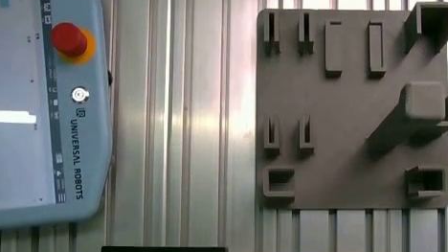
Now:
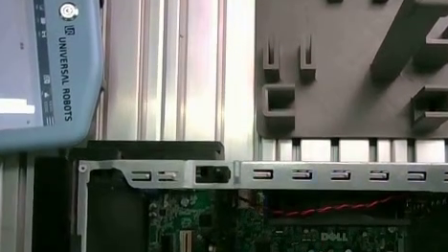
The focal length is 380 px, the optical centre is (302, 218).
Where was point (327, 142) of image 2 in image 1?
[325, 212]
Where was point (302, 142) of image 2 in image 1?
[301, 213]
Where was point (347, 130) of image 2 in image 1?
[345, 202]
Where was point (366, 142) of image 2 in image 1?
[362, 212]
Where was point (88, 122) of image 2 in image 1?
[98, 200]
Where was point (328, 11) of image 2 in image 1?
[326, 86]
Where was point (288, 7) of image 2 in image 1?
[288, 82]
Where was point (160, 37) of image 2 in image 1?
[165, 112]
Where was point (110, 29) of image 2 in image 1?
[118, 104]
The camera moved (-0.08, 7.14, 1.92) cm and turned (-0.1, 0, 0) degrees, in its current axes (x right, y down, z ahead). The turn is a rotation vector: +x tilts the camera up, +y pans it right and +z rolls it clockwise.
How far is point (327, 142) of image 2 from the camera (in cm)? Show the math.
Match in image 1: (325, 212)
Lens distortion: small
Corrected for the turn = (325, 212) rotated by (0.1, 0, 0) degrees = (325, 211)
Disparity in y = 211 - 142 = 69 px
Pixels from centre = 211 - 218 = -7 px
Depth = (focal length · move down - pixels from centre · move ahead) / disparity = (380 · 7.14 - (-7) · 1.92) / 69 = (2713.2 - (-13.44)) / 69 = 2726.64 / 69 = 39.5 cm
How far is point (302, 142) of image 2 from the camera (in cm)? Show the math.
Match in image 1: (301, 213)
Lens distortion: small
Corrected for the turn = (301, 213) rotated by (0.1, 0, 0) degrees = (301, 212)
Disparity in y = 212 - 142 = 70 px
Pixels from centre = 212 - 218 = -6 px
Depth = (focal length · move down - pixels from centre · move ahead) / disparity = (380 · 7.14 - (-6) · 1.92) / 70 = (2713.2 - (-11.52)) / 70 = 2724.72 / 70 = 38.9 cm
